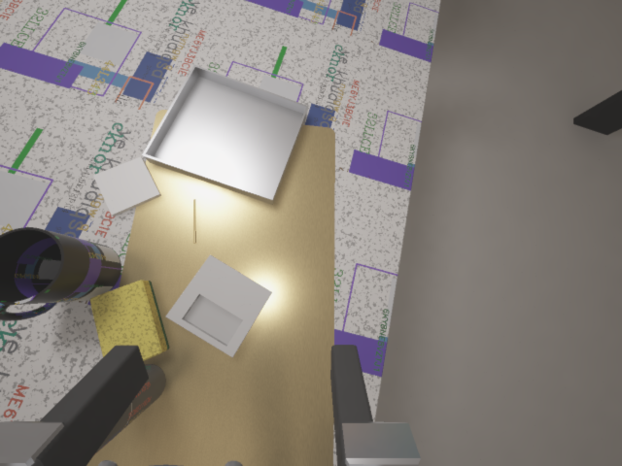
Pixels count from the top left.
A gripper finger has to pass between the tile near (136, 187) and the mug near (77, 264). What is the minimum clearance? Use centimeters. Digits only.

5

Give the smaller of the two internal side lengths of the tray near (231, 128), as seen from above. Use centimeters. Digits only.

20

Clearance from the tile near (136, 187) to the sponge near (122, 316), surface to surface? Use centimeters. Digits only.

12

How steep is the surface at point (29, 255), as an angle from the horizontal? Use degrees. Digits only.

90

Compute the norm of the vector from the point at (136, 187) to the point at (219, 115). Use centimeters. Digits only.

20

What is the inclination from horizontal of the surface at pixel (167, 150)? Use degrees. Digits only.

0

